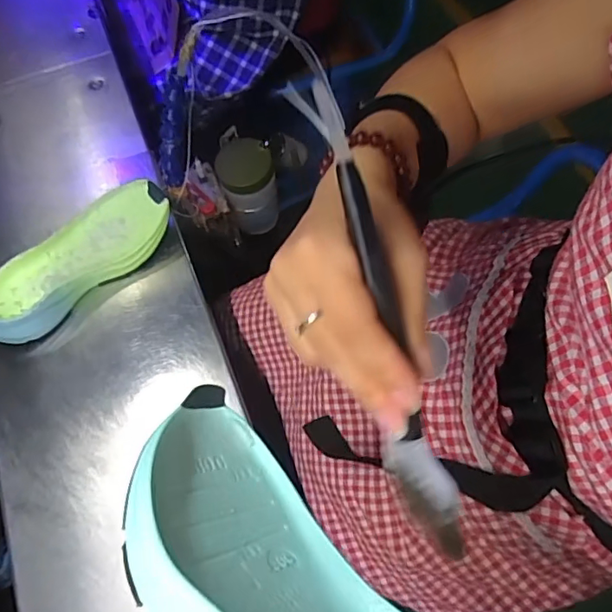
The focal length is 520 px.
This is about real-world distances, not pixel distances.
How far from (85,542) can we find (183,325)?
0.719 ft

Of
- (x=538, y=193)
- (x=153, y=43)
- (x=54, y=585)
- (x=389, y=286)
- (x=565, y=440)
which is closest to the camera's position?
(x=389, y=286)

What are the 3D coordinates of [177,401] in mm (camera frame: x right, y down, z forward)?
(-130, 96, 529)

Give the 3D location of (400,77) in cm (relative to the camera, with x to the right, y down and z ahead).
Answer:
(6.5, -15.8, 35.4)

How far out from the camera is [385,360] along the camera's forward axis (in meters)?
0.20

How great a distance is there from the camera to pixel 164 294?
22.63 inches

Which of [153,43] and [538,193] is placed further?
[153,43]

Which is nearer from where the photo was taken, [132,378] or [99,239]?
[132,378]

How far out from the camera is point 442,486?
221 mm

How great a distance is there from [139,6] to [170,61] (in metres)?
0.19

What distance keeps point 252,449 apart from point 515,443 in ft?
0.62

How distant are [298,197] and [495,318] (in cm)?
99.9

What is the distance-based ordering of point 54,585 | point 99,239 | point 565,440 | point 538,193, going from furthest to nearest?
point 538,193
point 99,239
point 54,585
point 565,440

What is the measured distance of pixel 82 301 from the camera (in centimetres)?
57.1

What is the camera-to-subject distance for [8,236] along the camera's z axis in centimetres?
64.1

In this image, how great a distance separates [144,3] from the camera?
100.7 cm

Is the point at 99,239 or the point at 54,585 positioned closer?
the point at 54,585

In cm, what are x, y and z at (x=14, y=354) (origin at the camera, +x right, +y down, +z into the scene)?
(-31.4, 5.2, 56.5)

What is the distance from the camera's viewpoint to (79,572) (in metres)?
0.46

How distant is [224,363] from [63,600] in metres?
0.24

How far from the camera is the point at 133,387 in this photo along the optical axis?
530mm

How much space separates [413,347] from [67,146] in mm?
652

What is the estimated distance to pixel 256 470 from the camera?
26.9 cm
